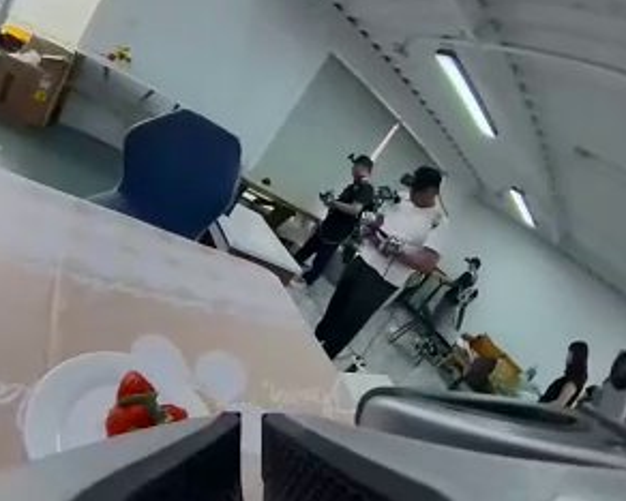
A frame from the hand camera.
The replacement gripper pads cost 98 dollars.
Find the distance between the point at 474,232 and the plate at pixel 69,403. [m] Leave out the unit.

5.96

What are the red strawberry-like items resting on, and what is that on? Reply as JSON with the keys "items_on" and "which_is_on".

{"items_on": "white plate", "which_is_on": "table"}

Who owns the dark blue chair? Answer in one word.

Unknown

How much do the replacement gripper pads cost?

The replacement gripper pads cost 98 dollars.

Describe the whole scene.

The view is tilted and shows a room with pale walls, a sloping white ceiling and long ceiling lights. In front is a table with a patterned covering, a round dish holding something red, and a grey rounded object, with a blue chair beyond it. Several people are in the background, including one in a white top and one in dark clothes who are standing and holding equipment.

